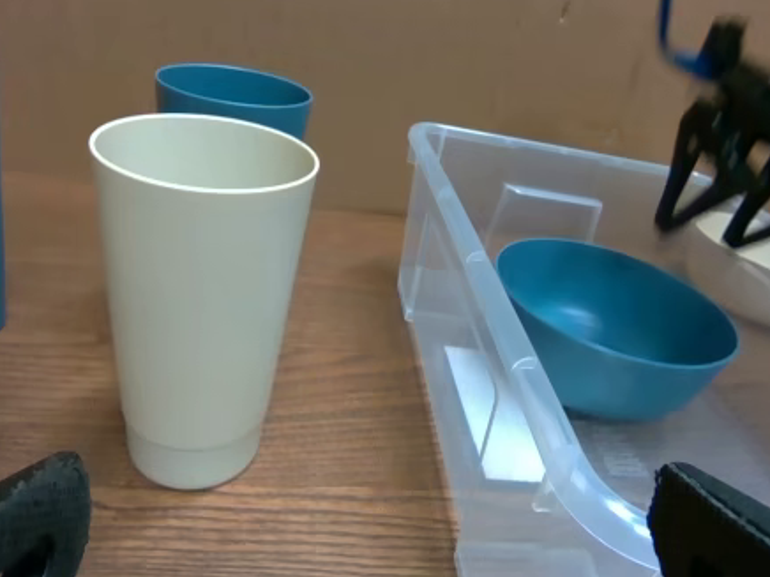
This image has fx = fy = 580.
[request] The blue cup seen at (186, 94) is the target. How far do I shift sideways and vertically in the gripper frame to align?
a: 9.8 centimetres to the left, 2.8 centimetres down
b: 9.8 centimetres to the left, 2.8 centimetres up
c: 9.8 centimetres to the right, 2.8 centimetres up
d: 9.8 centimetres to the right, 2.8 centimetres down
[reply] b
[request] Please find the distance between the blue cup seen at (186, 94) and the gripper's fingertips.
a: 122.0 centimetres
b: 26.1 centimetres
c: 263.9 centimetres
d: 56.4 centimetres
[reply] b
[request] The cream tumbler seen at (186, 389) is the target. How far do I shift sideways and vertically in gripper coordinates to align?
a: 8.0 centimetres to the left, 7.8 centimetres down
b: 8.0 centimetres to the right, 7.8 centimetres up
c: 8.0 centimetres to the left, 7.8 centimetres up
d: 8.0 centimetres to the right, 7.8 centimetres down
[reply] a
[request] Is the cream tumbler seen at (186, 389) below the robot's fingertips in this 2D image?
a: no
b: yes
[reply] a
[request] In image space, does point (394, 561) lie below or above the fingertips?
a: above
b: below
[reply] b
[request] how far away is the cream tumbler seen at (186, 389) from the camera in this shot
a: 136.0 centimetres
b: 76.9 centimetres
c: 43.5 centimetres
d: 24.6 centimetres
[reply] d
